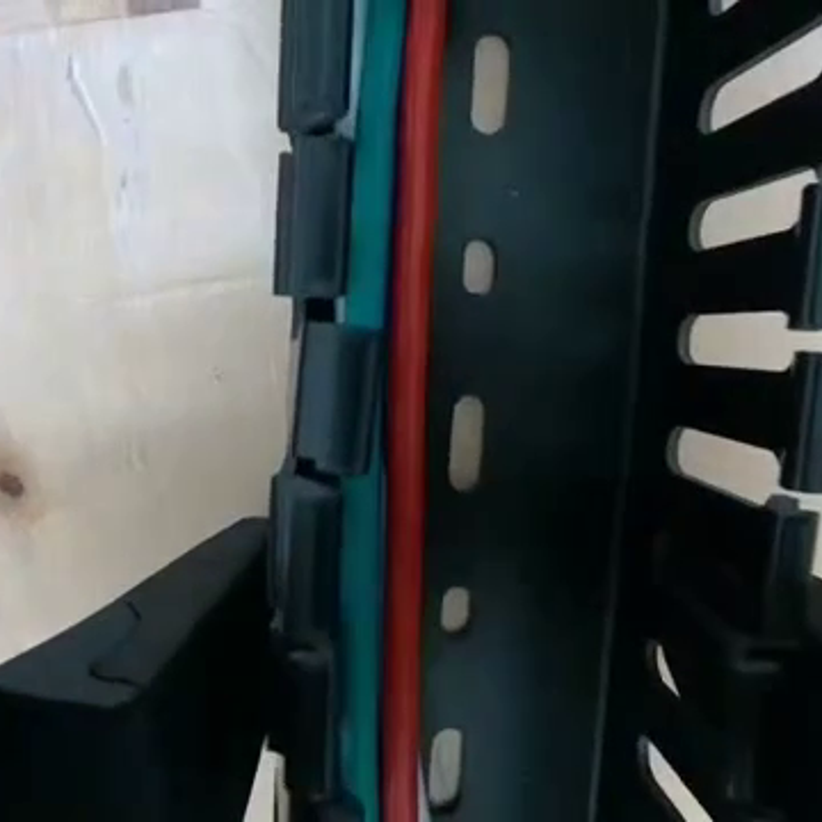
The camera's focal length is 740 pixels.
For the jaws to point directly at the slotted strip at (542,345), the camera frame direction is up.
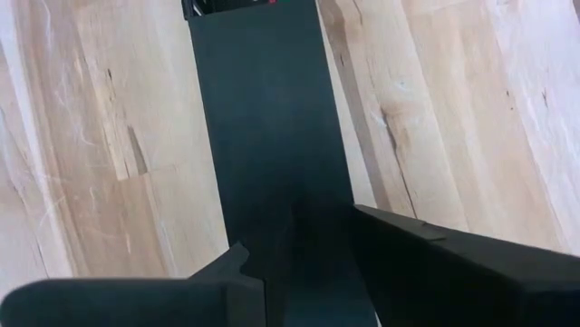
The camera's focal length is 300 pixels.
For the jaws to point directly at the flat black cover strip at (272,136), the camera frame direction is up.
